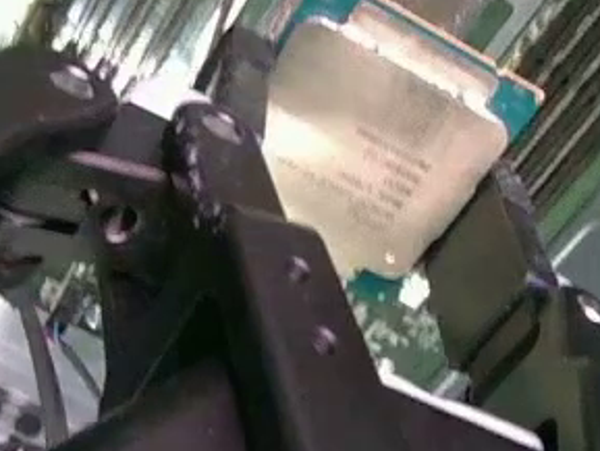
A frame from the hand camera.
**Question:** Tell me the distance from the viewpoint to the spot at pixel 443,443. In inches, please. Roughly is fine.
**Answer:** 3 inches

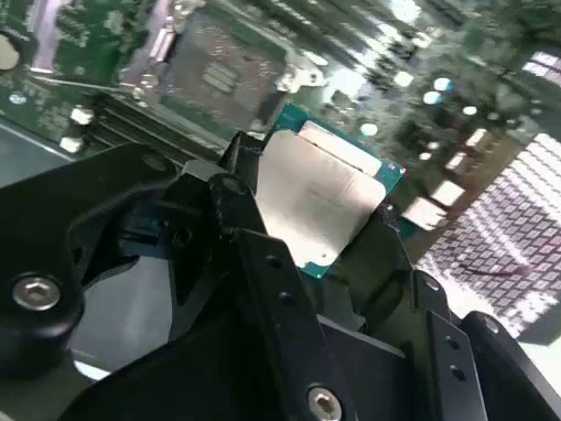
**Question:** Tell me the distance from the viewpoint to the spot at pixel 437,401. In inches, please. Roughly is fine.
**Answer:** 3 inches

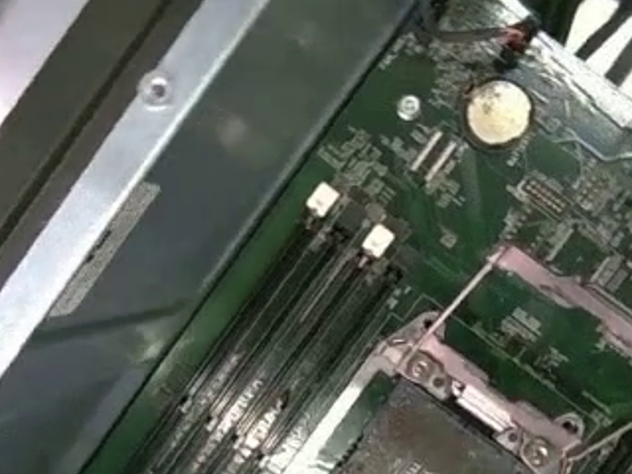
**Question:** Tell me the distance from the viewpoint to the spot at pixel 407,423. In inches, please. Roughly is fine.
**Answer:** 10 inches

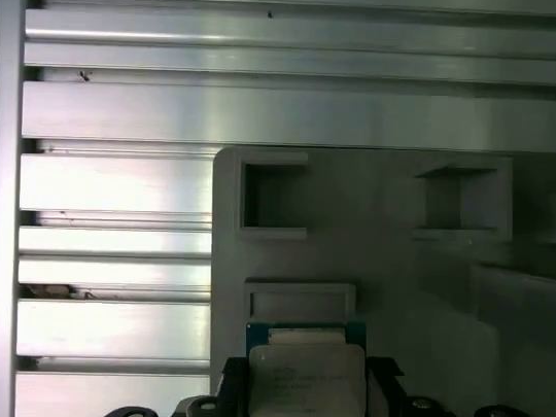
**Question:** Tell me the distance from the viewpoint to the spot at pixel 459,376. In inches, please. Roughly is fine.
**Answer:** 8 inches

